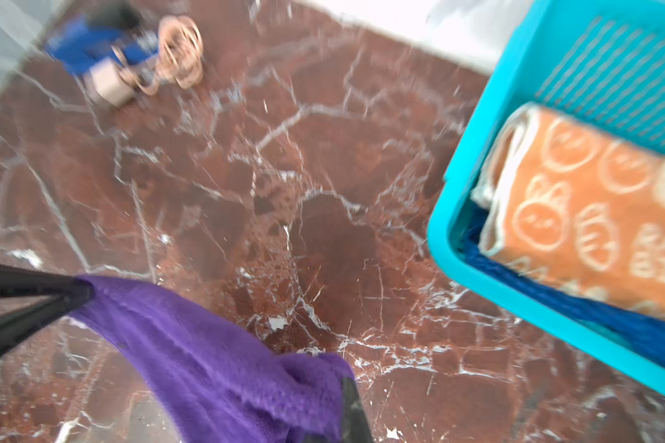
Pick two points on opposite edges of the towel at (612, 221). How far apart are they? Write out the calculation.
Physical size ≈ 13.9 cm
Opposite edges: (584, 297), (641, 148)
Size in pixels = √((641 - 584)² + (297 - 148)²) = 160 px
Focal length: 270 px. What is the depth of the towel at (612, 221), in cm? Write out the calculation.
Depth = focal length · physical size / size in pixels = 270 · 13.9 / 160 = 23.5 cm
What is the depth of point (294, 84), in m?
0.35
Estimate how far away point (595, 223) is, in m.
0.25
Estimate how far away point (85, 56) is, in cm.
37.3
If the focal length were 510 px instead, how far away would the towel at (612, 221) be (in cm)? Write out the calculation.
Depth = focal length · physical size / size in pixels = 510 · 13.9 / 160 = 44.3 cm
